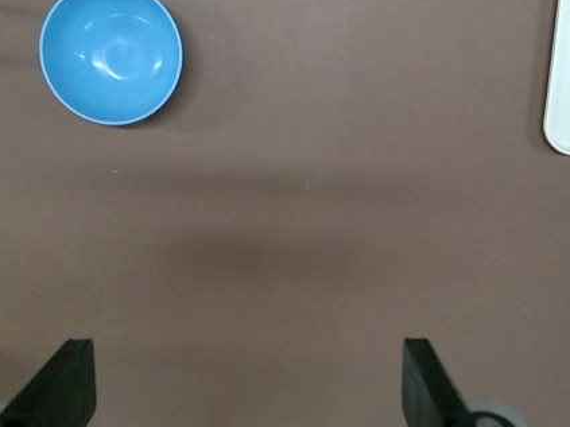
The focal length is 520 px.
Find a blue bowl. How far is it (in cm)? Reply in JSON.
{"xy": [109, 39], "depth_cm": 52.4}
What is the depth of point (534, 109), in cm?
55.6
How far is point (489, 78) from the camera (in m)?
0.550
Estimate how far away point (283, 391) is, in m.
0.602
